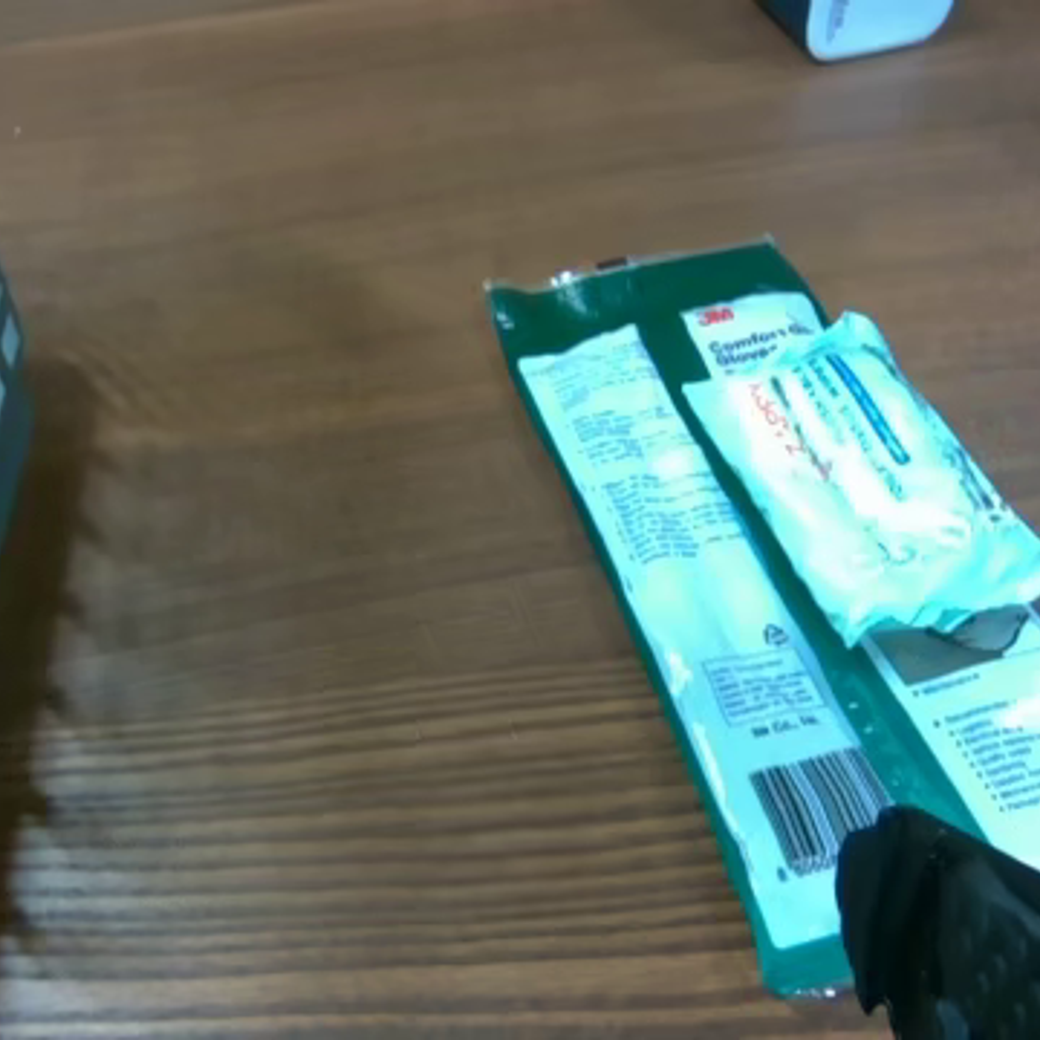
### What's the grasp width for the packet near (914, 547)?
~6.6 cm.

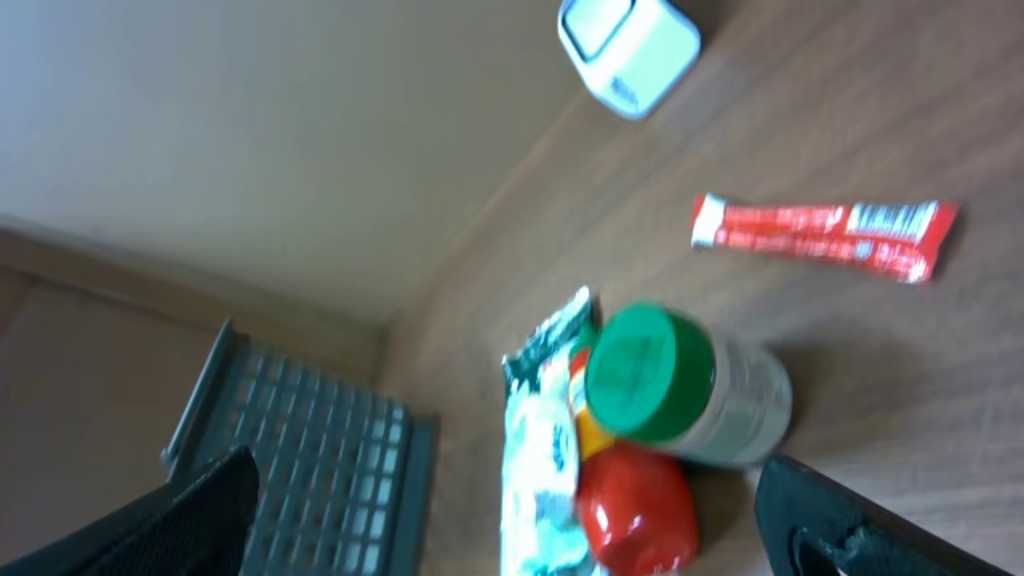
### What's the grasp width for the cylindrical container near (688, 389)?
~5.8 cm.

